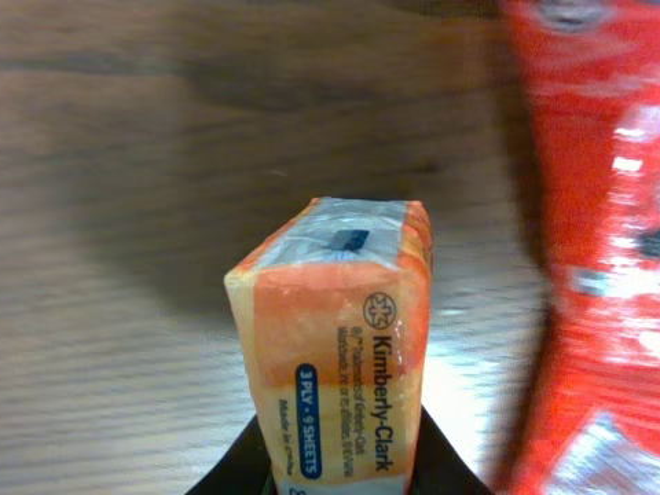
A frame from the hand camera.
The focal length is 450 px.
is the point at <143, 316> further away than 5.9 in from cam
No.

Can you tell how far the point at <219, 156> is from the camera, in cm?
The depth is 10.0 cm.

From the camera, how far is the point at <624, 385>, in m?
Close to 0.082 m.

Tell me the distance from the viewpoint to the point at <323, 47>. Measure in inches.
3.7 in, roughly.

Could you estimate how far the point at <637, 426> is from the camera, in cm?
I'd say 8.2 cm.

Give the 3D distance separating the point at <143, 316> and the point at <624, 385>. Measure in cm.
They're about 10.5 cm apart.

